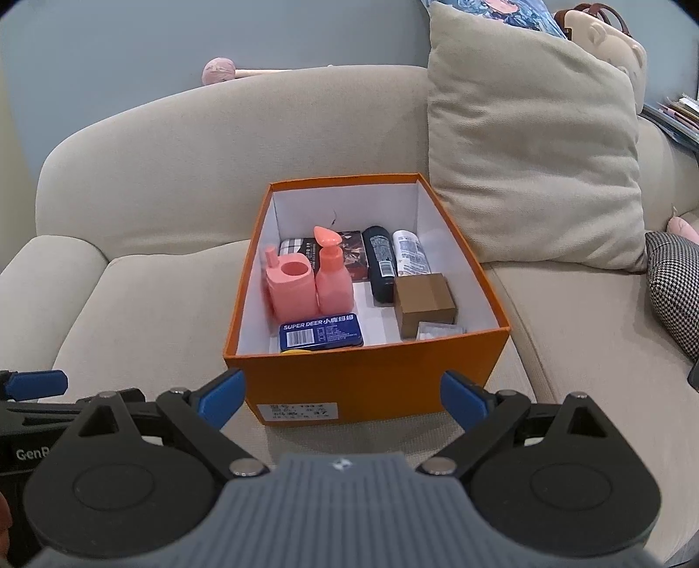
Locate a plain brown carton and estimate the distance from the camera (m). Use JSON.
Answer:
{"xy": [425, 299], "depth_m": 0.323}

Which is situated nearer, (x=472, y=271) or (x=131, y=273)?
(x=472, y=271)

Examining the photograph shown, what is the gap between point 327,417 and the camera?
0.851 ft

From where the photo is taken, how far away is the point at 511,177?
39.4 centimetres

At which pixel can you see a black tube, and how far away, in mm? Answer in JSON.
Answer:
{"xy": [379, 261], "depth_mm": 392}

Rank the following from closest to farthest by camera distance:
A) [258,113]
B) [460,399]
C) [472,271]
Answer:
[460,399], [472,271], [258,113]

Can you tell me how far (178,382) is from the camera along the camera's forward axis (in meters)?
0.32

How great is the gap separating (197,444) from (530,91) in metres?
0.51

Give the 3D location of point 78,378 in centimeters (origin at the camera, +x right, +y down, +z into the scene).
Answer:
(-37.4, 11.3, 31.9)

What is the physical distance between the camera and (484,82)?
0.34 meters

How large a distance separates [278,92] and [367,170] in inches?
7.94

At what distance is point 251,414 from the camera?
0.30 meters

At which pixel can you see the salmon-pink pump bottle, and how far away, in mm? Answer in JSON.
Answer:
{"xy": [333, 279], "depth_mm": 340}

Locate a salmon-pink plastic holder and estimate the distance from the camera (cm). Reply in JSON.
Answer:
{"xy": [292, 294], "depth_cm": 32.8}

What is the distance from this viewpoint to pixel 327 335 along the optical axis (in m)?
0.33

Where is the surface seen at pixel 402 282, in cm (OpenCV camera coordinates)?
(5.7, -1.5, 34.4)

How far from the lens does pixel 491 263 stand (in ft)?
1.45

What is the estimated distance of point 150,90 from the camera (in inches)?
20.73

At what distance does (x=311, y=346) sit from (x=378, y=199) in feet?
0.73

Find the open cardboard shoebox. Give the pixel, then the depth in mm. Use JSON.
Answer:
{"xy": [375, 385], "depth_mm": 234}

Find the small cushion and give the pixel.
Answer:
[675,290]

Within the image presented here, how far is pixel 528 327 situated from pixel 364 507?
0.37 m

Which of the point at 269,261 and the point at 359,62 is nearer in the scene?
the point at 269,261
